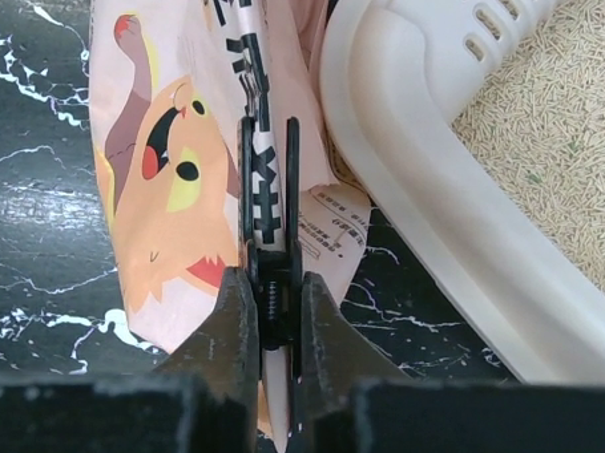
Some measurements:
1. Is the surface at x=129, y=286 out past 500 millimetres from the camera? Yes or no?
No
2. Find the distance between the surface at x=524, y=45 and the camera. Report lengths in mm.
Approximately 304 millimetres
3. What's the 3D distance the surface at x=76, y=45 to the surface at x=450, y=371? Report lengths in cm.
Approximately 29.9 centimetres
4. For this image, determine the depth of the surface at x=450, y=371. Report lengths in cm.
Approximately 33.0 centimetres
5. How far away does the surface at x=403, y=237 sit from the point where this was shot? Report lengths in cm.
Approximately 23.5 centimetres
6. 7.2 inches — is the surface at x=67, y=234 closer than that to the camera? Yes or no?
No
